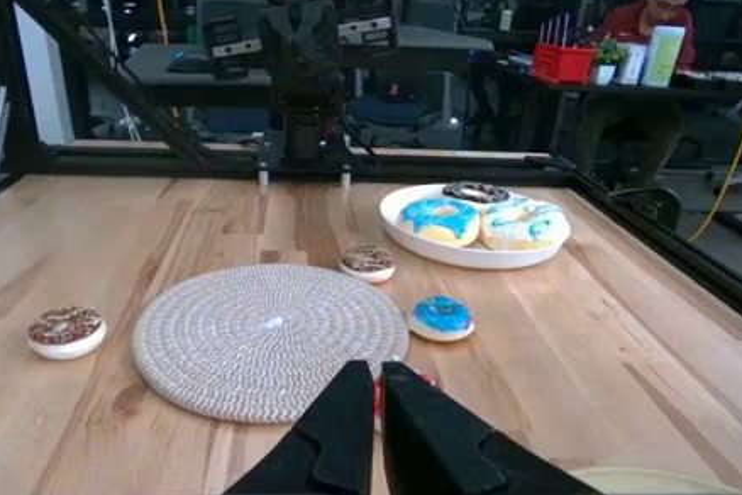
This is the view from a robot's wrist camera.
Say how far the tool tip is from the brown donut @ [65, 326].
32.4 cm

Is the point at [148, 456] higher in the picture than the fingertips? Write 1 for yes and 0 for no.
0

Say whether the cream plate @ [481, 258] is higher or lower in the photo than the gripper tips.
higher

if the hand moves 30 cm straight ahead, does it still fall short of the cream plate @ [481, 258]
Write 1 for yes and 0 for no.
1

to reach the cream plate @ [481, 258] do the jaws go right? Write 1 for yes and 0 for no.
1

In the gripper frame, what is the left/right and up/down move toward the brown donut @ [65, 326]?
left: 19.0 cm, then down: 9.9 cm

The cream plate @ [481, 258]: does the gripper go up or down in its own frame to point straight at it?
down

